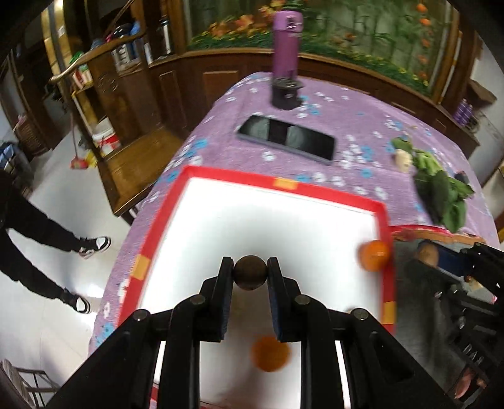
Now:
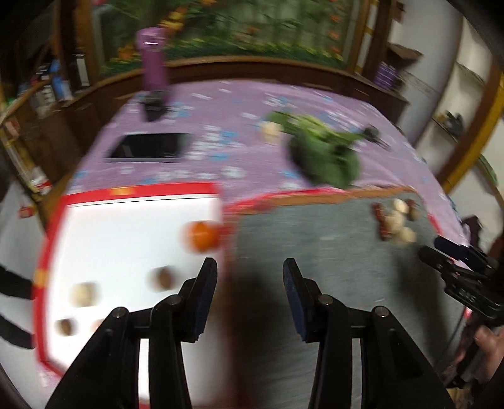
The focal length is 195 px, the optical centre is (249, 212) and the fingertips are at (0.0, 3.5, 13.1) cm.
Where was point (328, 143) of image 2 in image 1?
[453, 191]
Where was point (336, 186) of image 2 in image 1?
[447, 228]
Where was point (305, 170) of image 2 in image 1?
[432, 208]
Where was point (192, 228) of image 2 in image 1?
[370, 247]
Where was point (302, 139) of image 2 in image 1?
[440, 182]
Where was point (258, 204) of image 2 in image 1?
[408, 233]
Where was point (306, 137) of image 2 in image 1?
[446, 183]
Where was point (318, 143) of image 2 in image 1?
[448, 189]
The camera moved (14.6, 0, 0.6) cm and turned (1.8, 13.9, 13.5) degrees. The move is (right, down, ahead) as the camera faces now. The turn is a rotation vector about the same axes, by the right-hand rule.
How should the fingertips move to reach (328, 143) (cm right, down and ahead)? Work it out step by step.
Match in image 1: (453, 191)
Lens distortion: too large to triangulate
Estimated depth ≈ 23.9 cm
Right of the camera ≈ 10.7 cm
Down from the camera ≈ -9.5 cm
Offset = (right, down, depth) − fingertips = (10.7, -9.5, 23.9) − (0.0, 3.5, 13.1) = (10.7, -13.0, 10.8) cm
Would the fingertips close on that exact spot? no
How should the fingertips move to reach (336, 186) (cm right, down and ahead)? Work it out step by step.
Match in image 1: (447, 228)
Lens distortion: too large to triangulate
Estimated depth ≈ 26.3 cm
Right of the camera ≈ 12.7 cm
Down from the camera ≈ -3.9 cm
Offset = (right, down, depth) − fingertips = (12.7, -3.9, 26.3) − (0.0, 3.5, 13.1) = (12.7, -7.4, 13.2) cm
Would the fingertips close on that exact spot? no
